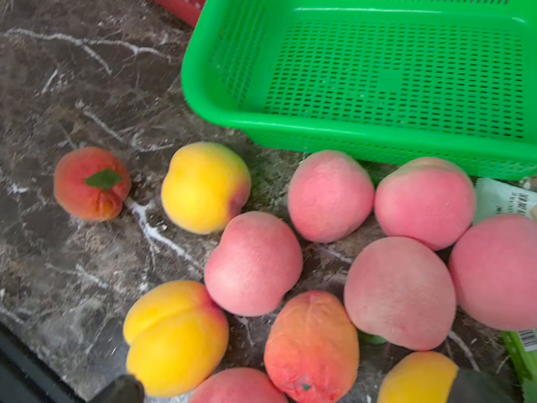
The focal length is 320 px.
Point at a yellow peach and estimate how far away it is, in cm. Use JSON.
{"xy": [176, 328], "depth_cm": 24.1}
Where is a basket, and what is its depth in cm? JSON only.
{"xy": [464, 41], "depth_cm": 37.3}
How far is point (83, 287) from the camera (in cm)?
34.1
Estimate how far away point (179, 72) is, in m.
0.43
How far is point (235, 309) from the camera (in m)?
0.26
